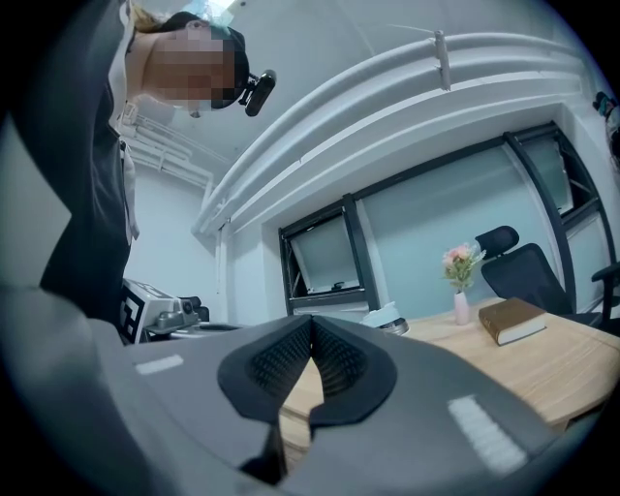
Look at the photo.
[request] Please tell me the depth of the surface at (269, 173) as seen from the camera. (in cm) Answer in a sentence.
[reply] Along the camera's viewing axis, the surface at (269, 173) is 115.5 centimetres out.
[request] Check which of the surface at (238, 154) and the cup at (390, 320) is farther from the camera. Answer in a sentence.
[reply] As for the surface at (238, 154) and the cup at (390, 320), the farther away is the surface at (238, 154).
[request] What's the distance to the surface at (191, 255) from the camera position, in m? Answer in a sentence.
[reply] The range from the camera to the surface at (191, 255) is 1.734 metres.
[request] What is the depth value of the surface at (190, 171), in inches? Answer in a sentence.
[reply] Measured from the camera, the surface at (190, 171) is 65.0 inches away.
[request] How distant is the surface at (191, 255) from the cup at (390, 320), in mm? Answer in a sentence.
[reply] The cup at (390, 320) and the surface at (191, 255) sit about 2401 millimetres from each other.
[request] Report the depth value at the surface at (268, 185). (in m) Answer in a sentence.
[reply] Measured from the camera, the surface at (268, 185) is 1.406 metres away.
